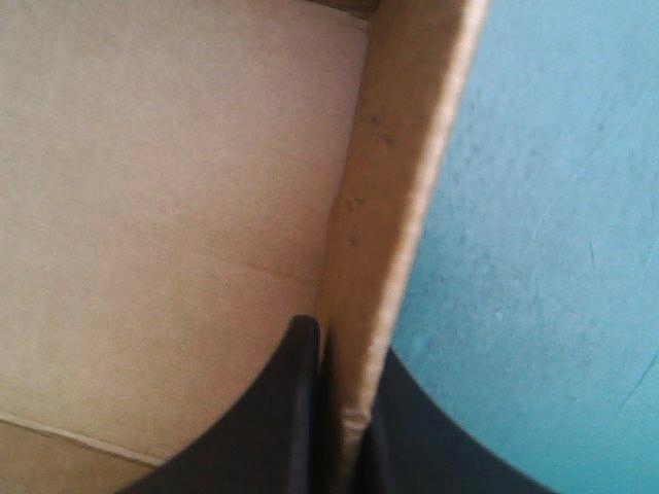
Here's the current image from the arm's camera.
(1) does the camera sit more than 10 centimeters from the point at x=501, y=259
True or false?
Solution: true
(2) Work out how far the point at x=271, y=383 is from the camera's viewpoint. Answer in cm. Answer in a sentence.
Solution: The point at x=271, y=383 appears at a camera distance of 8.9 centimeters.
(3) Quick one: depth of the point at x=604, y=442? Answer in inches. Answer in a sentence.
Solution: The camera is separated from the point at x=604, y=442 by 8.7 inches.
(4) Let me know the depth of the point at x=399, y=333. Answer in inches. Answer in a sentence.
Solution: The distance between the lens and the point at x=399, y=333 is 8.7 inches.
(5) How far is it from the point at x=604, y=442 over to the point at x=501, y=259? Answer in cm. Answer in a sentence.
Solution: The actual distance between the point at x=604, y=442 and the point at x=501, y=259 is close to 9.0 centimeters.
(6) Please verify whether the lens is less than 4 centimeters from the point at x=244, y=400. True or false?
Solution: false
